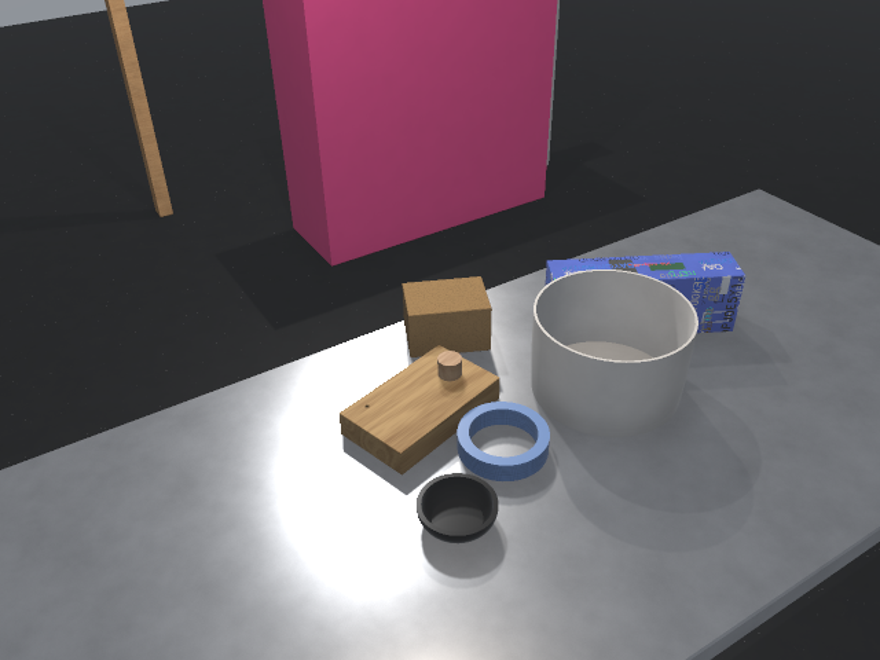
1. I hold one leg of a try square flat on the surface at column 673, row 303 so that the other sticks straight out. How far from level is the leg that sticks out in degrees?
0
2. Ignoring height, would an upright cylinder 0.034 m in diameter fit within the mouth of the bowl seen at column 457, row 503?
Yes.
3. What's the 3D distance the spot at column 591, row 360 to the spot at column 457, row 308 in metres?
0.214
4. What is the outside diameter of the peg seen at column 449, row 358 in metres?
0.028
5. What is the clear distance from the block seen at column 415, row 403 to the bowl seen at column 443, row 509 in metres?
0.046
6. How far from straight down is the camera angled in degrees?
54
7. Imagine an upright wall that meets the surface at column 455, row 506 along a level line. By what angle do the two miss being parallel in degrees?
90
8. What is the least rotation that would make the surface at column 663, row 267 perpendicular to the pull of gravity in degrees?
0
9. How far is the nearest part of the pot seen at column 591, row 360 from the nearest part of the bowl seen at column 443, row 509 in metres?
0.145
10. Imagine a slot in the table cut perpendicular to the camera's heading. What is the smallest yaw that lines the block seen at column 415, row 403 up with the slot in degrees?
48
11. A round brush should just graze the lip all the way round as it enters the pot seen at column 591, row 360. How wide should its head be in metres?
0.177
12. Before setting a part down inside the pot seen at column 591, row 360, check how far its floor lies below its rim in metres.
0.106
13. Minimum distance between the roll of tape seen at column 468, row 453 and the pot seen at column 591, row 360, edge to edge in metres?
0.026
